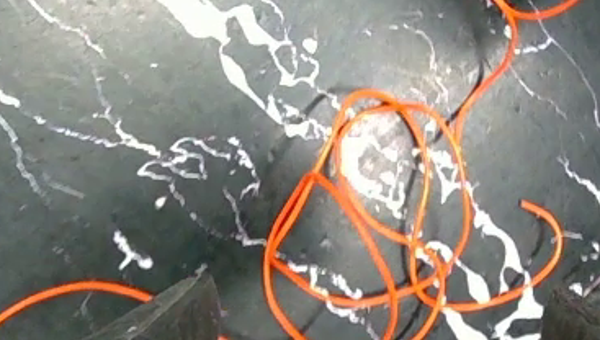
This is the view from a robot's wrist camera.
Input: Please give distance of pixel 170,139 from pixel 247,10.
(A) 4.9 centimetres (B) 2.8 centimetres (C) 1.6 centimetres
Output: A
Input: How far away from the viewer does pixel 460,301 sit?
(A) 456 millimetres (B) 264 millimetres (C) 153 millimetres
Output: B
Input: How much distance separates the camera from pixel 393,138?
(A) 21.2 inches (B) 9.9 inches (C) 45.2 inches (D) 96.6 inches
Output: B
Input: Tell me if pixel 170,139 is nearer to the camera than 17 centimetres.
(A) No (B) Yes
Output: A
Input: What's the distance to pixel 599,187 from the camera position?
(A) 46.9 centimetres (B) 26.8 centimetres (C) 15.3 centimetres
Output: B
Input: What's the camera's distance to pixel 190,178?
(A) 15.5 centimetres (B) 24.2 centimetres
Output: B
